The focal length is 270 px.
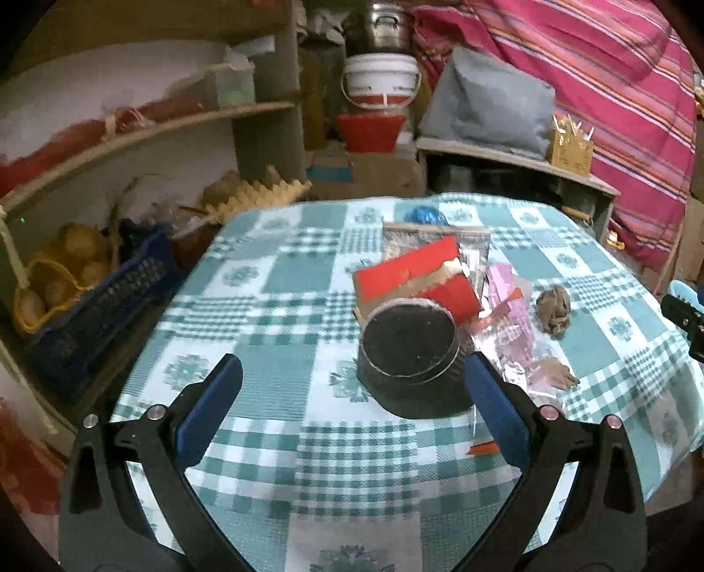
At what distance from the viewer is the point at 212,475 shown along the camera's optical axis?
13.2 cm

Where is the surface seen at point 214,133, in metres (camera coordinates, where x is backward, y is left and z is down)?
(-0.689, 0.435, -0.466)

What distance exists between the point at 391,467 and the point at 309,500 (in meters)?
0.057

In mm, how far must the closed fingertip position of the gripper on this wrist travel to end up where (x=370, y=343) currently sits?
22

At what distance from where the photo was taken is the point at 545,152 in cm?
67.7

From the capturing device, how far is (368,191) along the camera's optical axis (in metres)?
0.774

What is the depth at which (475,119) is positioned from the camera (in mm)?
751

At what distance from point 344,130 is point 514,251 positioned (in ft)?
2.158

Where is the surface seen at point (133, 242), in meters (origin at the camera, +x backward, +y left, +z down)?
(-0.439, 0.469, -0.080)

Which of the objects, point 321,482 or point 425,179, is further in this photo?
point 425,179

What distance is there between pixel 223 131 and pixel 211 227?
0.452 m

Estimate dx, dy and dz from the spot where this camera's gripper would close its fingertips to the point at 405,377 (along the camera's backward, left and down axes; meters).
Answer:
(0.000, -0.028, 0.015)

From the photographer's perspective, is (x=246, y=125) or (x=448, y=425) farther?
(x=246, y=125)

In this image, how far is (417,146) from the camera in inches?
30.58

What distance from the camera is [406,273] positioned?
0.653 feet

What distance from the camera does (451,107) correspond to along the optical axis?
0.802 metres

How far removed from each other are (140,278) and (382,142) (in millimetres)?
745

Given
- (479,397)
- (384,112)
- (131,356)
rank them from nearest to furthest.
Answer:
(479,397) < (131,356) < (384,112)

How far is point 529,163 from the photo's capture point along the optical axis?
659 mm

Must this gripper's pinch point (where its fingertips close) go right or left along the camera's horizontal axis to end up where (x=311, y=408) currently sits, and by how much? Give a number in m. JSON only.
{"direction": "left", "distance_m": 0.030}

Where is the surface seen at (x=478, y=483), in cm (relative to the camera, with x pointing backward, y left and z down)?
(-12.4, -8.2, 13.1)

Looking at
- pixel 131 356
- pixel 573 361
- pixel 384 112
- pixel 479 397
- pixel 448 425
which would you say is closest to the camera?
pixel 479 397

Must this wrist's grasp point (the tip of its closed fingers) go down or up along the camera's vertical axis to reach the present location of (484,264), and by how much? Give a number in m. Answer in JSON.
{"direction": "up", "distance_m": 0.048}

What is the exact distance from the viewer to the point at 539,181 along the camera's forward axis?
861 mm

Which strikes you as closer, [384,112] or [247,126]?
[247,126]

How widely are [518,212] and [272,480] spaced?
1.861 feet

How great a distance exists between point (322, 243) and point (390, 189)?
1.465 ft
